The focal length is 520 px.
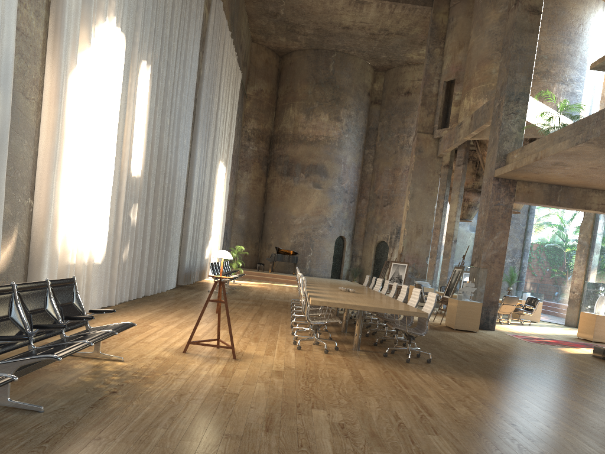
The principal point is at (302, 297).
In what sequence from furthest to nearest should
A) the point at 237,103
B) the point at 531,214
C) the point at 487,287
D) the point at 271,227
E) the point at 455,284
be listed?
the point at 455,284, the point at 531,214, the point at 271,227, the point at 237,103, the point at 487,287

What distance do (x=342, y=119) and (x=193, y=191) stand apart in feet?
45.1

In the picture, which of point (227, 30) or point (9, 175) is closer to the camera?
point (9, 175)

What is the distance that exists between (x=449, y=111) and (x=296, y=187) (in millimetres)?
8471

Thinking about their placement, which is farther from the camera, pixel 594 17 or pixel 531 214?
pixel 531 214

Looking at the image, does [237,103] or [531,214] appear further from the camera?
[531,214]

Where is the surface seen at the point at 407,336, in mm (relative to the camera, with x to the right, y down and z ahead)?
(1559, 574, 7677)

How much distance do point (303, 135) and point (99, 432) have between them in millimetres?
24416

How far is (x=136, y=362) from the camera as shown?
18.1ft

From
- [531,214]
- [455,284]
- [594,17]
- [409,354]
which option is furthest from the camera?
[455,284]

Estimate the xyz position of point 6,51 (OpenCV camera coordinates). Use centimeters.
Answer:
(-290, -241, 509)

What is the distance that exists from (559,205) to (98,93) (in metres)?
11.0

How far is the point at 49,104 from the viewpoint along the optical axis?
20.3 ft

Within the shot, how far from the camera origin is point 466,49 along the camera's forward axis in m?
18.7

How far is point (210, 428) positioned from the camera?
150 inches

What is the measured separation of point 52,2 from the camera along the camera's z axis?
6.13 meters

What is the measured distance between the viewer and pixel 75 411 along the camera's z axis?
150 inches

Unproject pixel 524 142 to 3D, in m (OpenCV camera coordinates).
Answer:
(7.03, -4.88, 16.42)

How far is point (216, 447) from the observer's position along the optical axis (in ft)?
11.3

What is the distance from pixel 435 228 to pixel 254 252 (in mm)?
10391

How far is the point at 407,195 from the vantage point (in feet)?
65.9

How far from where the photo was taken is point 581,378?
7.84 metres

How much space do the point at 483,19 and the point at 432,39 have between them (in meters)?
3.07
